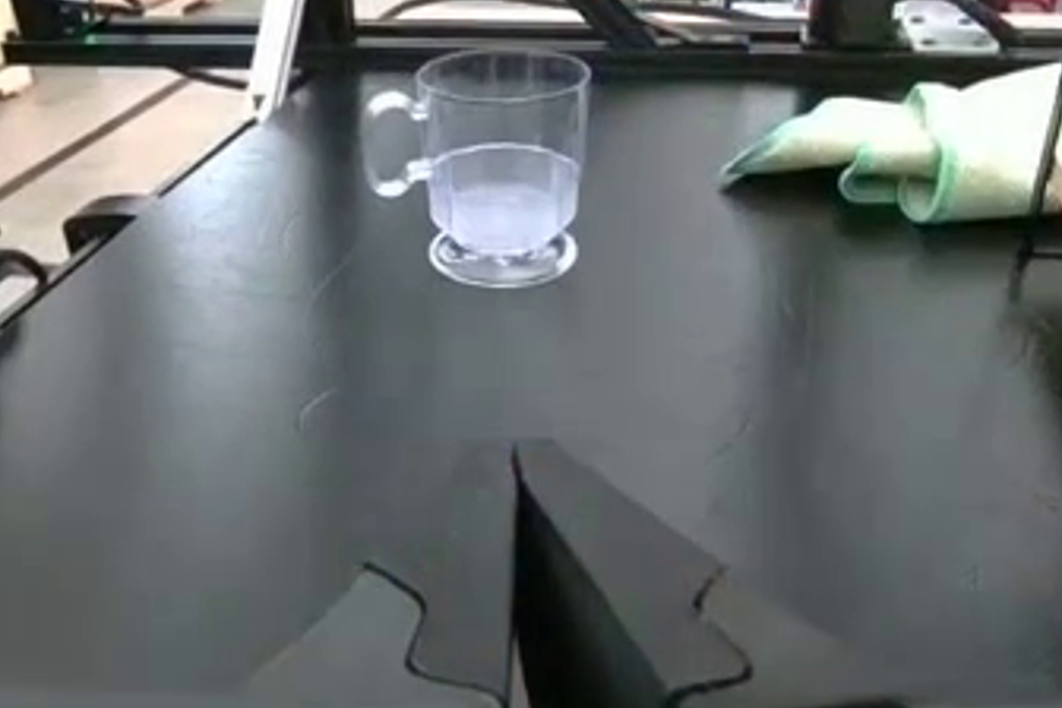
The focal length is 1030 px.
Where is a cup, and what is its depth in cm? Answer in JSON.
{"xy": [482, 137], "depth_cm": 41.4}
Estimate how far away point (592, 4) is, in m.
0.676
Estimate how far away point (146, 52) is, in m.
0.790
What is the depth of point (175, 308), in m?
0.442
